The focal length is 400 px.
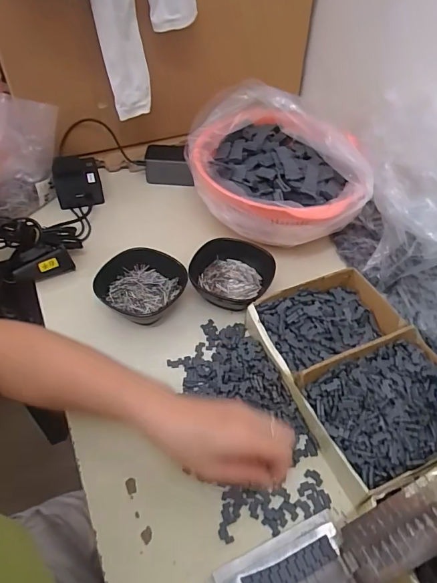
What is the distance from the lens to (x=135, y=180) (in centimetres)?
74.5

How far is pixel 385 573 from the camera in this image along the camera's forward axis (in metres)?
0.325

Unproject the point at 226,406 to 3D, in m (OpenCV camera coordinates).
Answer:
(0.007, 0.098, 0.345)

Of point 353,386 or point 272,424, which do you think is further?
point 353,386

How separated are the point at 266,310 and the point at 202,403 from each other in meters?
0.183

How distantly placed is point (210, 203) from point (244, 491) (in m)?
0.371

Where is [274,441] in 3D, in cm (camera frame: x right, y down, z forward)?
(4.5, 12.1, 32.6)

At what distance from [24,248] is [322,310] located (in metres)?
0.400

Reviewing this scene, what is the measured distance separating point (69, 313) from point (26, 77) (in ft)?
1.240

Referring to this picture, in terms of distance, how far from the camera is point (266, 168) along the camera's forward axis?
0.605m

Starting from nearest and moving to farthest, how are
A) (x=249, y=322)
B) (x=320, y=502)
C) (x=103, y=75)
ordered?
(x=320, y=502)
(x=249, y=322)
(x=103, y=75)

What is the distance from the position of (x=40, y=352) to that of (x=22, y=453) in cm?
88.6

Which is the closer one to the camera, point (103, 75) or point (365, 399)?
point (365, 399)

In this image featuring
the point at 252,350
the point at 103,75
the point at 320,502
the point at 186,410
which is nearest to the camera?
the point at 186,410

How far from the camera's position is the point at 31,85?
2.116 feet

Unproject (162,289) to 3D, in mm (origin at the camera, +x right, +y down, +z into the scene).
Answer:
(-74, -3, 532)

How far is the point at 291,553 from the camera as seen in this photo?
1.136 feet

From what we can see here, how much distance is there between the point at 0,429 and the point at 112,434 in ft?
2.829

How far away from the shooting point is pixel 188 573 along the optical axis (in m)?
0.353

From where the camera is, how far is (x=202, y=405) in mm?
345

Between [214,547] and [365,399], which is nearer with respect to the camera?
[214,547]

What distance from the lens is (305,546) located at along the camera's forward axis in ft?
1.147

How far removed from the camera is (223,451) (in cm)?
32.1
